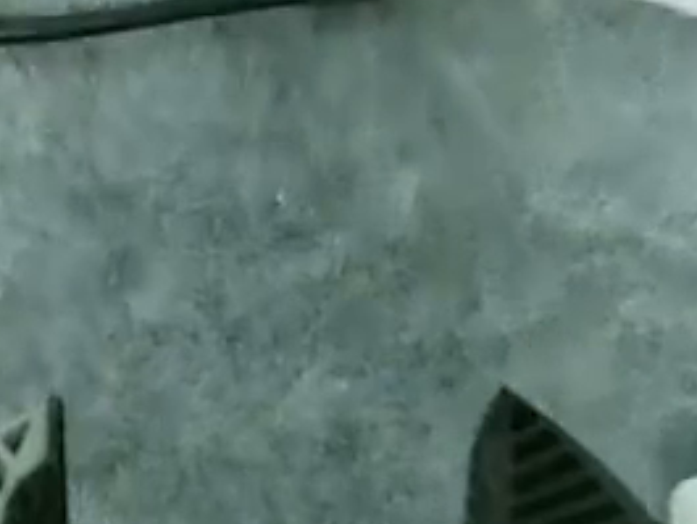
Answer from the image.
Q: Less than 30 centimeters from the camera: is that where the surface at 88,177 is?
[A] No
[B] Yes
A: [B]
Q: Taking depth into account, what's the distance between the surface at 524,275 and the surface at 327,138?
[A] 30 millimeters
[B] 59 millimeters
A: [A]
